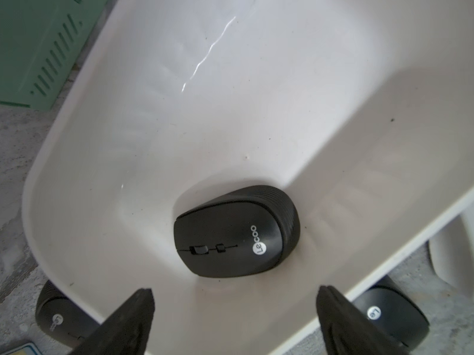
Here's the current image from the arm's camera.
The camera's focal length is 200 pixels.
Question: What's the remaining forward stroke to the black mouse @ <237, 234>?
A. 8.7 centimetres
B. 2.2 centimetres
C. 4.4 centimetres
D. 1.1 centimetres
Answer: C

